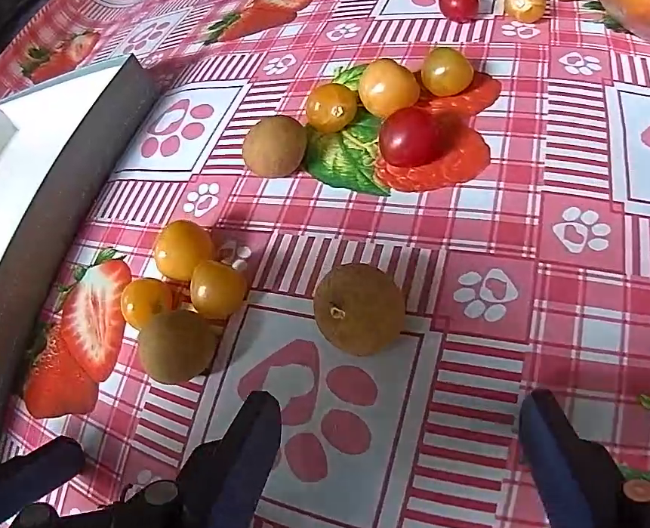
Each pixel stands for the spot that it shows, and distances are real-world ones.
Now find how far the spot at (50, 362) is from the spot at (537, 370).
About 20.6 cm apart.
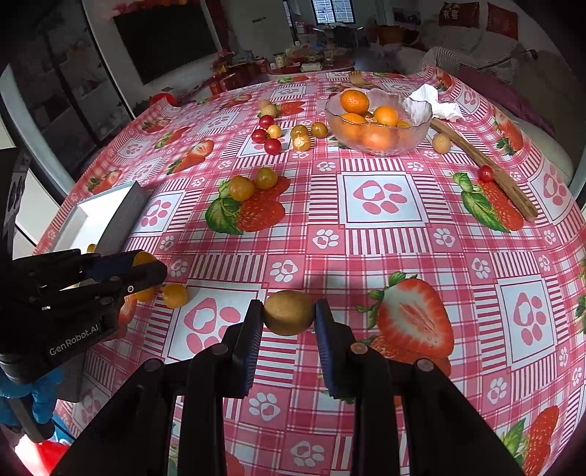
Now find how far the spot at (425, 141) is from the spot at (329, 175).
About 15.1 cm apart.
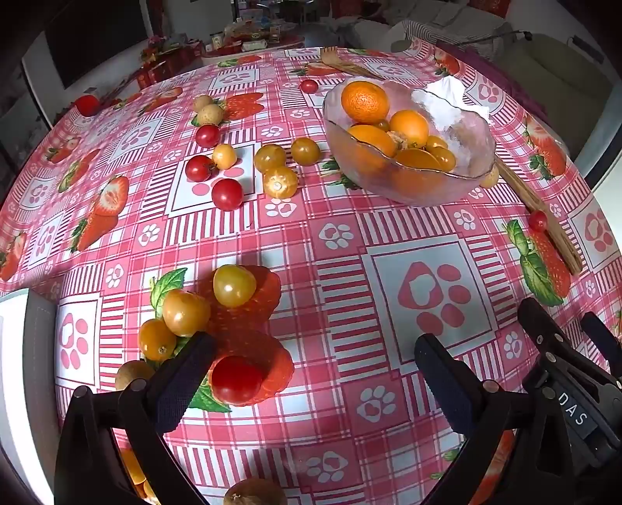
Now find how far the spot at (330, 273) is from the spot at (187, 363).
About 8.3 cm apart.
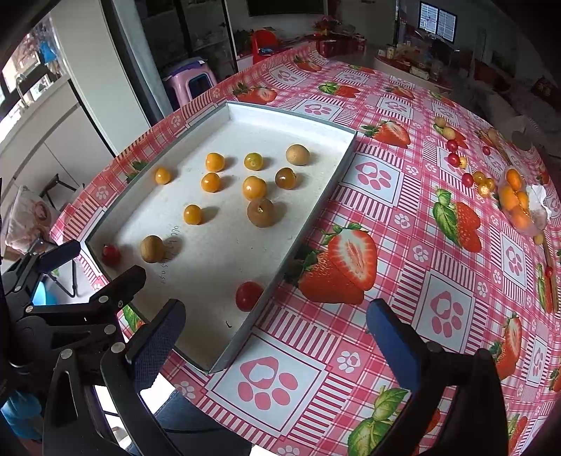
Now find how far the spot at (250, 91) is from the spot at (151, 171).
About 25.8 cm apart.
